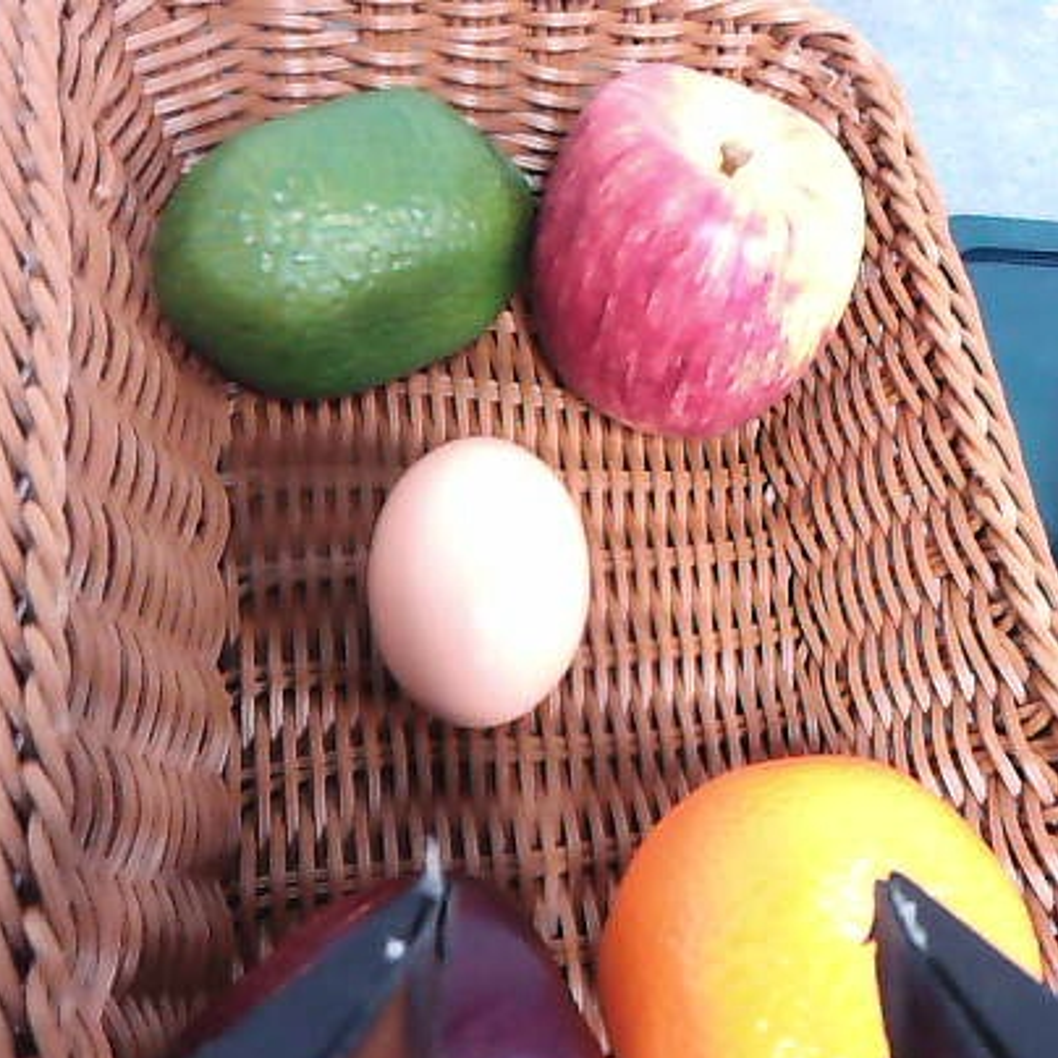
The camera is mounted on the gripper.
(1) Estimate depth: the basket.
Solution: 18.6 centimetres.
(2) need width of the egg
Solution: 4.3 centimetres.
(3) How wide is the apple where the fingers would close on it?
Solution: 6.8 centimetres.
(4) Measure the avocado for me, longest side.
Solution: 8.1 centimetres.
